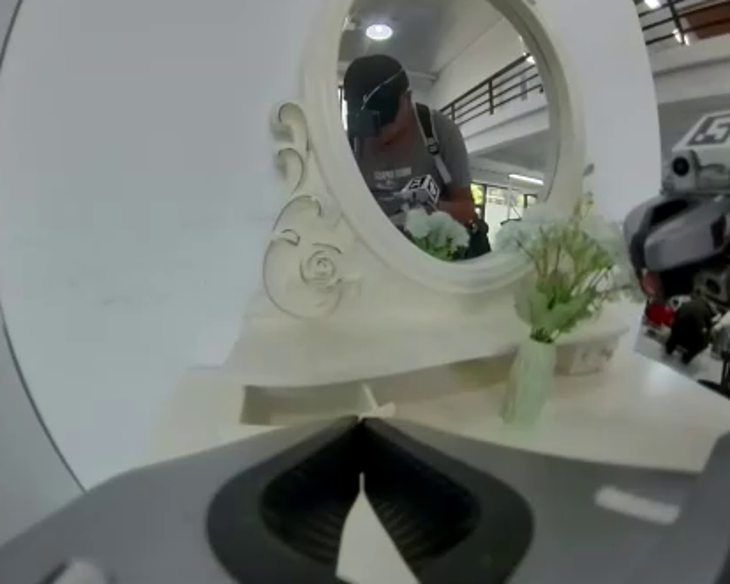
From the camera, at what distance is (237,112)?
0.302 meters

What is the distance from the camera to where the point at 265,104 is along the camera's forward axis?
30.6 cm

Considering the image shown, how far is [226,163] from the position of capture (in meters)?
0.316

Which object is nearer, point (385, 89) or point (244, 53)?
point (244, 53)

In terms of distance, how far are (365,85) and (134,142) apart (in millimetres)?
363

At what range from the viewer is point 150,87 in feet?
0.878

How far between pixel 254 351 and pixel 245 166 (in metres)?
0.262

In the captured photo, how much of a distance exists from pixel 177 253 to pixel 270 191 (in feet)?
0.542

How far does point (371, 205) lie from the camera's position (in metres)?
0.351

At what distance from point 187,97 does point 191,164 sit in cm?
10.5

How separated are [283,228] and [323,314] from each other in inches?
5.33

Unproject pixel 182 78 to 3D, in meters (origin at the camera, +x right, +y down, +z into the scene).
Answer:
(-0.263, -0.314, 0.275)

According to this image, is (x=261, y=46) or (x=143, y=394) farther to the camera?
(x=143, y=394)

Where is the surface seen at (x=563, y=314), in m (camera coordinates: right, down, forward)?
(0.222, 0.026, 0.261)

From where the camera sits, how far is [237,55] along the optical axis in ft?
0.924

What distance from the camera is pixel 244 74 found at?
0.953ft

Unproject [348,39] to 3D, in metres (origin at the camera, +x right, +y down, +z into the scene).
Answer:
(-0.021, -0.380, 0.309)

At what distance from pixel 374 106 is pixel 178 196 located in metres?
0.324

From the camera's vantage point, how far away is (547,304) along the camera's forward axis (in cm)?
27.2

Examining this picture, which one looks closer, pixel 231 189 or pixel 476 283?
pixel 231 189

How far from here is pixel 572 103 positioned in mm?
416
